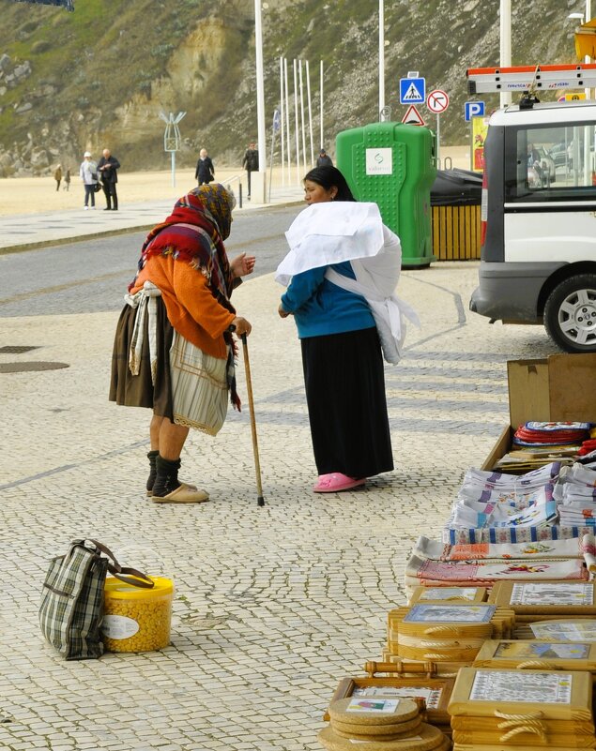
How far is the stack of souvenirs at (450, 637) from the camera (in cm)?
373.2
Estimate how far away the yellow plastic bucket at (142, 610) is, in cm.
501.6
